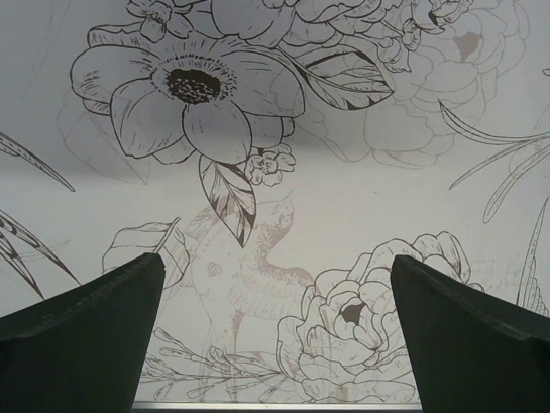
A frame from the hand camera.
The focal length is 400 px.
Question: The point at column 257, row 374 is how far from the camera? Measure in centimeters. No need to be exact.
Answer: Estimated at 24 centimeters.

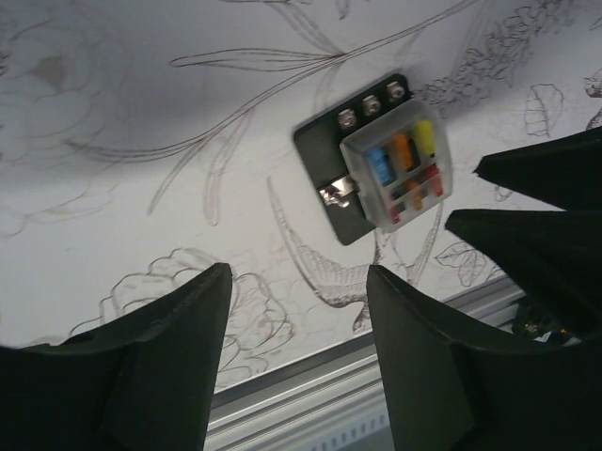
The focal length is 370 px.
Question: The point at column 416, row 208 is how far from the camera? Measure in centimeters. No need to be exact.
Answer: Estimated at 21 centimeters.

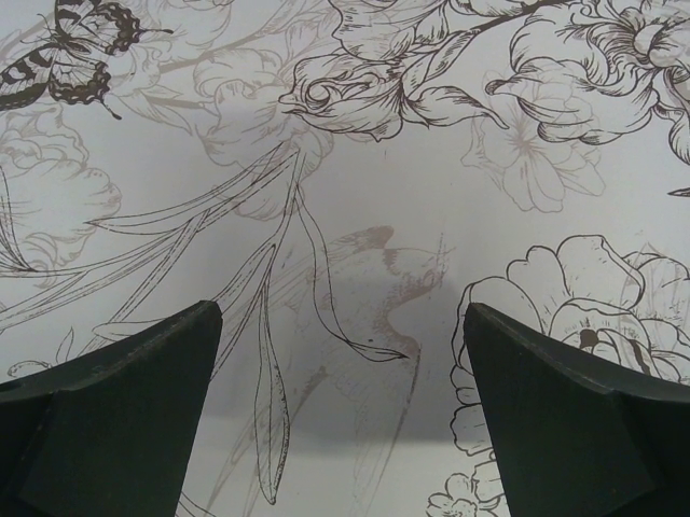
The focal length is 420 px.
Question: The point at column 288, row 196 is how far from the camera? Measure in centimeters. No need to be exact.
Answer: Estimated at 17 centimeters.

